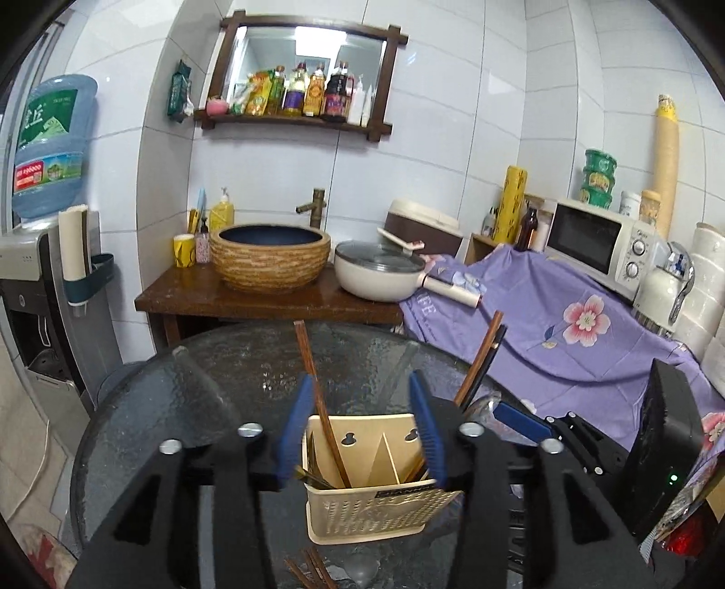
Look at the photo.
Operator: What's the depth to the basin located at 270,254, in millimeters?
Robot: roughly 682 mm
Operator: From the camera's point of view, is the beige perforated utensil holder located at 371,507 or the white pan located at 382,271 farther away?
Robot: the white pan
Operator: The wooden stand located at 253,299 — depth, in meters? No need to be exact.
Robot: roughly 0.72 m
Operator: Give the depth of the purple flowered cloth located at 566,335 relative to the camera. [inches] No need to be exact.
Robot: roughly 26 in
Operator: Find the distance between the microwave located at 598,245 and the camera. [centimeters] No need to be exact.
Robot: roughly 67 cm
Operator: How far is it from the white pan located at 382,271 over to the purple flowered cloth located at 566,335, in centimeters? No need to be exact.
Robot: roughly 59 cm
